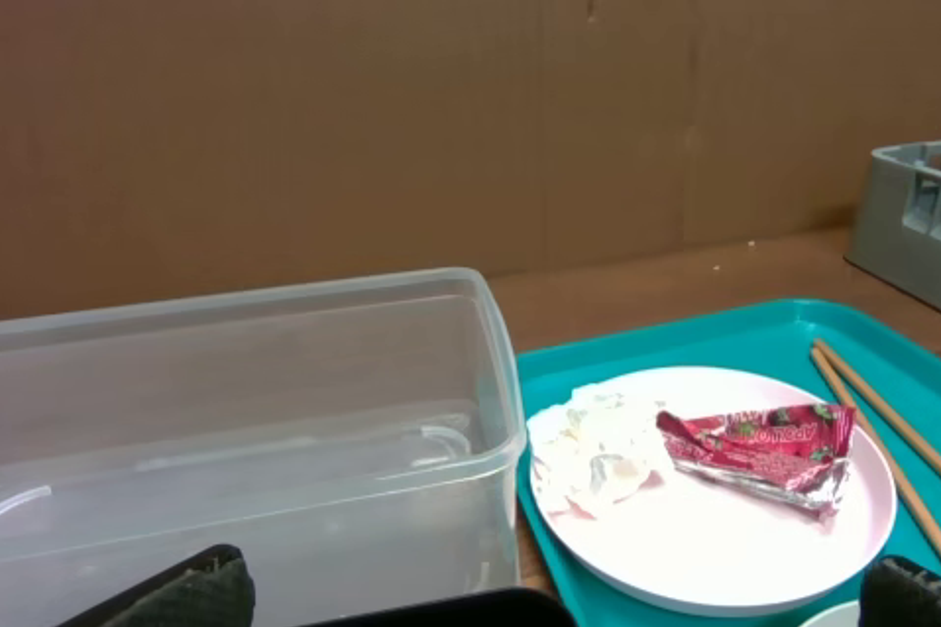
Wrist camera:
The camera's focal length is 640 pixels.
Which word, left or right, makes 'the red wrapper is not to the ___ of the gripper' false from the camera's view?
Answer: Right
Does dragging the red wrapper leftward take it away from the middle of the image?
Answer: No
